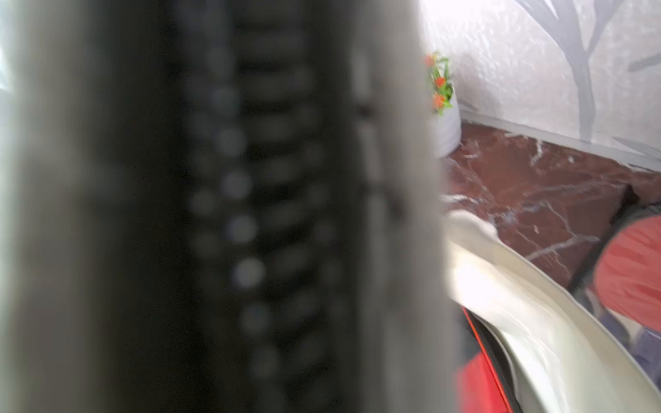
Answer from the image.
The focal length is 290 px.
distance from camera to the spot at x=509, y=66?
54.8cm
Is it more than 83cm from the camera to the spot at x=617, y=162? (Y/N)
N
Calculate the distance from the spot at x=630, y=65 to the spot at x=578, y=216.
19.8cm
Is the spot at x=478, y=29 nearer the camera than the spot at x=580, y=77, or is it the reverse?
The spot at x=580, y=77
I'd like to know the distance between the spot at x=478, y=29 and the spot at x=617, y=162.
31.6cm
